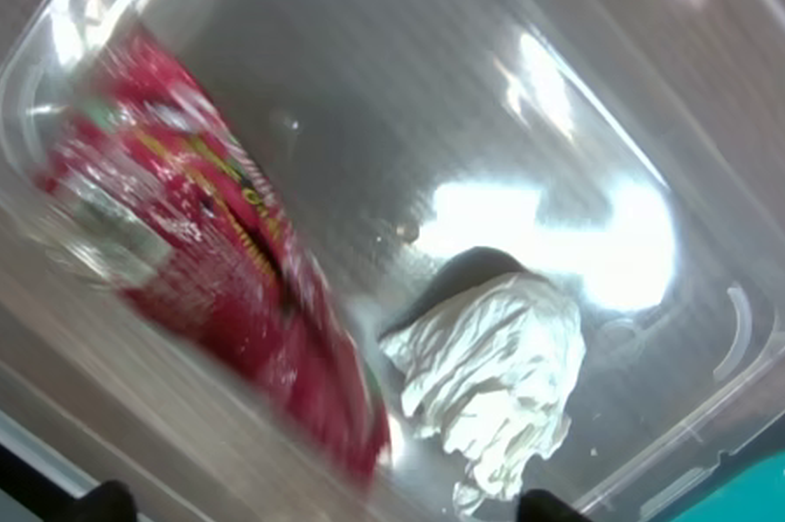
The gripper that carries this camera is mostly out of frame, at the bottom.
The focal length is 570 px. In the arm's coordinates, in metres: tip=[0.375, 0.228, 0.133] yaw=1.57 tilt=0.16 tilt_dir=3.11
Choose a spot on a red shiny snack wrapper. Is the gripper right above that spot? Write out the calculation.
Red shiny snack wrapper: pixel (152, 168)
Going straight down, the gripper lands at: (323, 323)
Offset right in the image ≈ -0.050 m
Offset up in the image ≈ 0.051 m
Image right, in the arm's axes = (cos(yaw), sin(yaw)) = (cos(1.57), sin(1.57)) = (0.001, 1.000)
Image up, in the arm's axes = (-sin(yaw), cos(yaw)) = (-1.000, 0.001)
Move = offset right * image right + offset up * image up = -0.050 * (0.001, 1.000) + 0.051 * (-1.000, 0.001) = (-0.051, -0.050) m
New position = tip + move = (0.375, 0.228) + (-0.051, -0.050) = (0.324, 0.178) m
Distance to move = sqrt((-0.051)^2 + (-0.050)^2) = 0.071 m
Lined up (within 0.02 m)? 0.071 >= 0.02, so no
